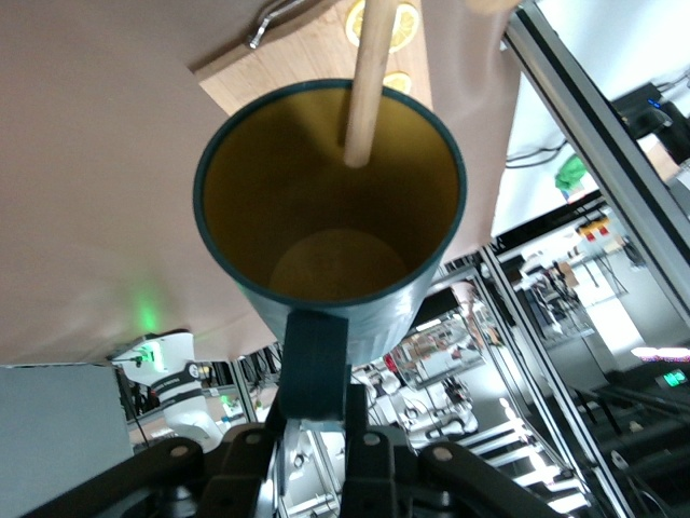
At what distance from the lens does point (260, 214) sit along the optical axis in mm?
162

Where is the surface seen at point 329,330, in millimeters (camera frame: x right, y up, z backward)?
(-5, -17, -109)

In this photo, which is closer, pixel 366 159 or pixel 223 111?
pixel 366 159

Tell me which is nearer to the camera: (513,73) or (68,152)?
(68,152)

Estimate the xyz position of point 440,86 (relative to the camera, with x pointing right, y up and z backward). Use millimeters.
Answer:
(132, 254, -598)

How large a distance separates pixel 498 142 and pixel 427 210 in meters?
0.79

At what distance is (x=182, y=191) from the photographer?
591 millimetres

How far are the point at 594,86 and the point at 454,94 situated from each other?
0.665ft

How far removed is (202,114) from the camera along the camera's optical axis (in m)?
0.47

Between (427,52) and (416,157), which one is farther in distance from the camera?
(427,52)

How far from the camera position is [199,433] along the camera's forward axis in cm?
110.4

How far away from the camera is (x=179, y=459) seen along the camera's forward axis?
0.350 feet

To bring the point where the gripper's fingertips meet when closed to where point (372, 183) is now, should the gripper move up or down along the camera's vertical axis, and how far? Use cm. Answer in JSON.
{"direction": "up", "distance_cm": 9.4}

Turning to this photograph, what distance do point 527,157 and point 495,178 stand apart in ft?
0.28

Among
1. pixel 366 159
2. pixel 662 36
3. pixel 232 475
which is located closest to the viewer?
pixel 232 475

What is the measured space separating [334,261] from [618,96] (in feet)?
3.26

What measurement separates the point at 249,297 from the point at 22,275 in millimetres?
687

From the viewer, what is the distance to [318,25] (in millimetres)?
410

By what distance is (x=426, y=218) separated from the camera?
6.04 inches

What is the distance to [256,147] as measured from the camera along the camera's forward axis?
0.470 ft

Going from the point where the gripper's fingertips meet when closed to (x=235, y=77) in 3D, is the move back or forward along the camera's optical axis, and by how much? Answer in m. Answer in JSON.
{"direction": "forward", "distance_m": 0.264}

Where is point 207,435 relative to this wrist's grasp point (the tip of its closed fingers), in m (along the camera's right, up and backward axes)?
(-0.366, -0.396, -0.946)

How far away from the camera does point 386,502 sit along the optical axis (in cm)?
8.7

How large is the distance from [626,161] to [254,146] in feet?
1.50

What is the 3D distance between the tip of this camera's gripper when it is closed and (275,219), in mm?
83

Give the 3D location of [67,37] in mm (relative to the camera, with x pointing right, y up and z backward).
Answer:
(-232, 187, -342)

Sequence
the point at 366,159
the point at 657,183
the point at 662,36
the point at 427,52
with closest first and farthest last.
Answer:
1. the point at 366,159
2. the point at 657,183
3. the point at 427,52
4. the point at 662,36
